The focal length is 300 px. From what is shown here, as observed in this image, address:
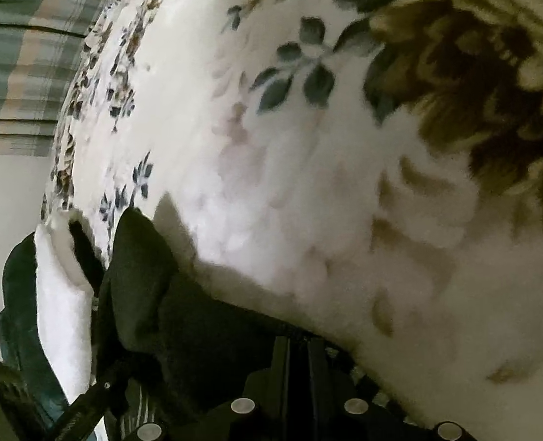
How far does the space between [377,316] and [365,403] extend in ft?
0.089

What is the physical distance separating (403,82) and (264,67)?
2.66 inches

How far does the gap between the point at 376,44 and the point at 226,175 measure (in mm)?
87

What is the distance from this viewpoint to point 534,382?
47 millimetres

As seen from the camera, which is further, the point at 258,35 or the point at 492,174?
the point at 258,35

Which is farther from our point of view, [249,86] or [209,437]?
[249,86]

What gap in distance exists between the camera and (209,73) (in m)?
0.157

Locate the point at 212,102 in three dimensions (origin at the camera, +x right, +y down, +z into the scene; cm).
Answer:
(-3.2, -6.4, 15.2)

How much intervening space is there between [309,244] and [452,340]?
5.8 cm

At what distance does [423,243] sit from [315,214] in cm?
4.0

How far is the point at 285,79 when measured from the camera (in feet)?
0.387

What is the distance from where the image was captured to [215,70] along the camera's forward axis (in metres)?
0.153

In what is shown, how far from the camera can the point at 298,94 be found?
11.3 cm

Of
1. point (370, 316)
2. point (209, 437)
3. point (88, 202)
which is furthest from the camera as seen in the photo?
point (88, 202)

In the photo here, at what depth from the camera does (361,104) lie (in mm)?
93

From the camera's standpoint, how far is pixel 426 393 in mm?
69

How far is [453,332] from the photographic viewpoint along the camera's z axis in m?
0.067

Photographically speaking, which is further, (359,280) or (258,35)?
(258,35)

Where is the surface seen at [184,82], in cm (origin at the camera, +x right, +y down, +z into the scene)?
(-5.6, -9.0, 17.5)

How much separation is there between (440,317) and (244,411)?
2.35 inches

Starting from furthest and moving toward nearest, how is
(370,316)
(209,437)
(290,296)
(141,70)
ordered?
(141,70)
(290,296)
(370,316)
(209,437)

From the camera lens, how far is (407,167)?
0.081 m

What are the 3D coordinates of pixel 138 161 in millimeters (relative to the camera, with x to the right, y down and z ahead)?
(-104, -49, 219)
